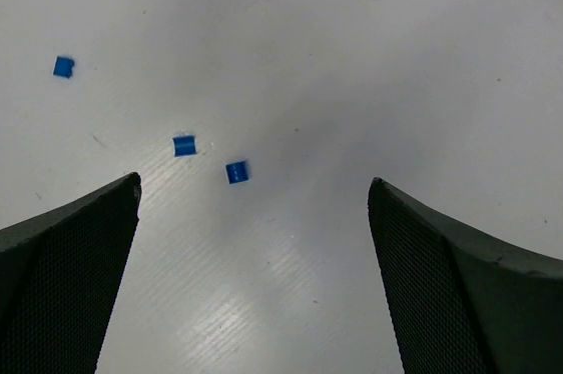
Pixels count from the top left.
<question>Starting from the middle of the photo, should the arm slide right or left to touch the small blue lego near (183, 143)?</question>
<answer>left</answer>
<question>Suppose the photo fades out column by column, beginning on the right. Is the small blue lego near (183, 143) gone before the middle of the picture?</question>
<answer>no</answer>
